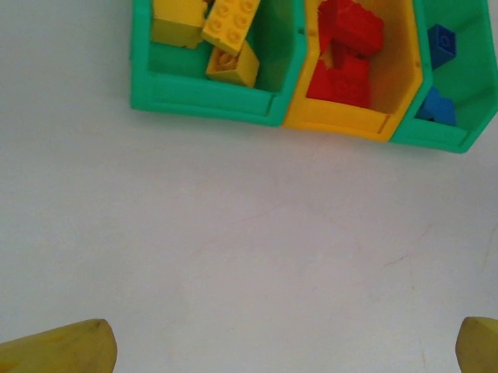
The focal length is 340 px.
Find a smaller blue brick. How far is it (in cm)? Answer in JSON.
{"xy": [442, 41], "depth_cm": 39.8}
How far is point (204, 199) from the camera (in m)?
0.285
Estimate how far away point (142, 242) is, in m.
0.259
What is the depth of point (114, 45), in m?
0.272
